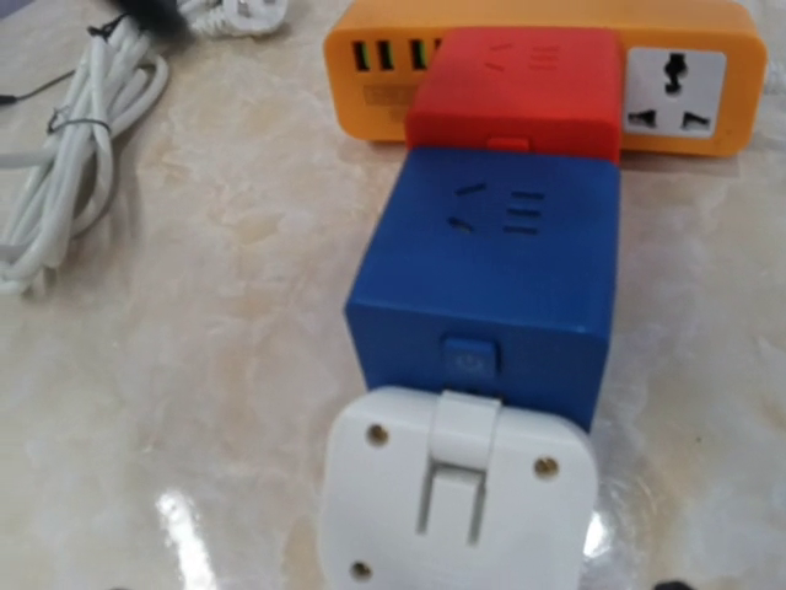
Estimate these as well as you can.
Input: Reading the picture downward from its upper edge, which comes last, the blue cube at [482, 295] or the orange adapter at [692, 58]?
Output: The blue cube
Input: A person stands across from the camera looking straight at it. To that person, is the orange adapter on the left or right side of the blue cube at [482, 295]?
Output: Left
Input: A laser rangefinder at the camera fires one pulse that strikes both the blue cube at [482, 295] and the white socket block at [678, 105]. Does the reflection off the blue cube at [482, 295] come back earlier?
Output: Yes
Input: If a second camera were placed far out along the first camera's view direction, facing back at it, which object would it see as closer, the blue cube at [482, 295] or the white socket block at [678, 105]?
Output: The white socket block
